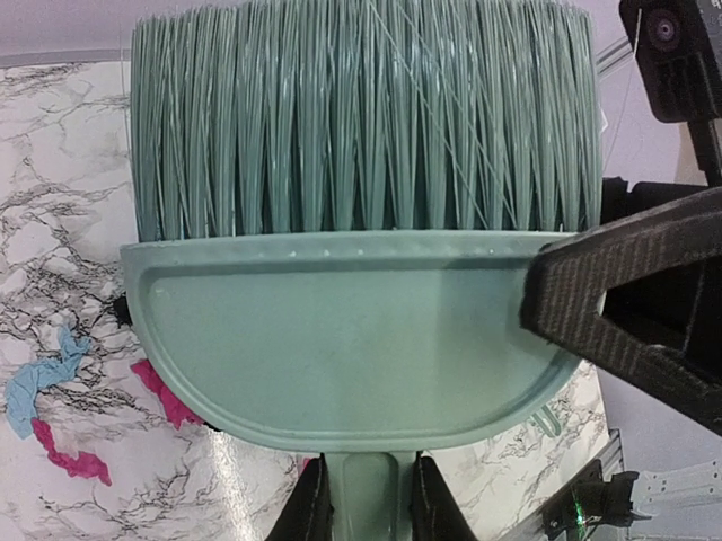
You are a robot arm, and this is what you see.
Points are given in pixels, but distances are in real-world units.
Measure the straight-line distance from the point at (182, 151) to the point at (337, 282). Roughly is fine.
5 centimetres.
How far away from the viewer does the point at (318, 322) sit? Roughly is fine.
8 centimetres.
How much distance lies between the point at (318, 322) and the point at (608, 16), point to point? Roughly is fine.
76 centimetres.
Which of these is closer to the viewer: the point at (516, 523) or the point at (337, 282)?
The point at (337, 282).
